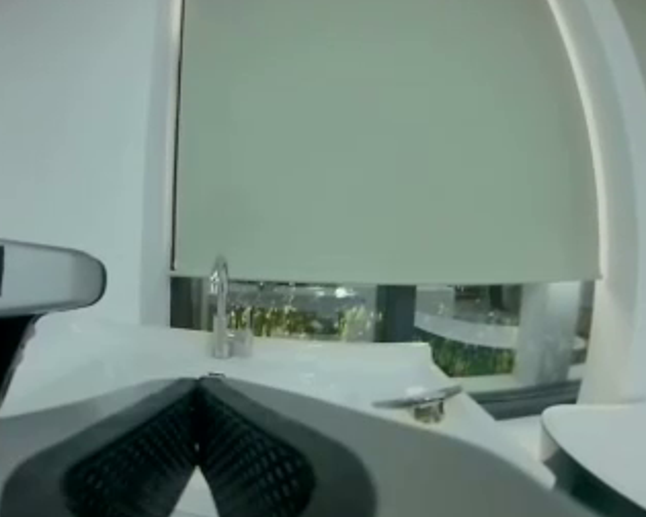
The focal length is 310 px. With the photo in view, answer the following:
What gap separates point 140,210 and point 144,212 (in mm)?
16

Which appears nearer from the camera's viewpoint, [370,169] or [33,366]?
[33,366]

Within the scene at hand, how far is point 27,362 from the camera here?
47.2cm

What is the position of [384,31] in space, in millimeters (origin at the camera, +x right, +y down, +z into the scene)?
(264, -753, 957)

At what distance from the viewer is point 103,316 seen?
2.407 ft

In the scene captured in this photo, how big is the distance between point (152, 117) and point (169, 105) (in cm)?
13.4

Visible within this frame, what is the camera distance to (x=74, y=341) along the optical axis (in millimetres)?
652

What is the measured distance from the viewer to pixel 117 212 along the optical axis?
28.62 inches

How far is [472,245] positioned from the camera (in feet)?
3.322

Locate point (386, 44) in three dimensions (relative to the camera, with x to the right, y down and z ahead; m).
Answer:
(0.262, -0.702, 0.959)

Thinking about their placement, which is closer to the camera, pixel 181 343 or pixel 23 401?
pixel 23 401

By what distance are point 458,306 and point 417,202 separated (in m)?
0.781

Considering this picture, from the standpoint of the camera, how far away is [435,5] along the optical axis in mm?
970

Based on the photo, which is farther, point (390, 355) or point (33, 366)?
point (390, 355)

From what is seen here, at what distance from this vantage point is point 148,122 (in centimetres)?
73.4

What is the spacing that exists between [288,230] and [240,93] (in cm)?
48.8

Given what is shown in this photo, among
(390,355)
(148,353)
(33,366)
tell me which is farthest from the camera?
(390,355)

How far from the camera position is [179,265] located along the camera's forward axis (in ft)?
3.071

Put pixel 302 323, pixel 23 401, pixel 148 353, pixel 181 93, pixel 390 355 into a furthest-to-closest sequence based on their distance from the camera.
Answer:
pixel 302 323, pixel 181 93, pixel 390 355, pixel 148 353, pixel 23 401

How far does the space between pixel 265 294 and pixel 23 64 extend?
1.371 m

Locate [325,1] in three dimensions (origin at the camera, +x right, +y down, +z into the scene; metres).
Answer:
(0.079, -0.901, 0.933)

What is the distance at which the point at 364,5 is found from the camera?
0.946m

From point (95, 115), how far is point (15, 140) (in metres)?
0.370
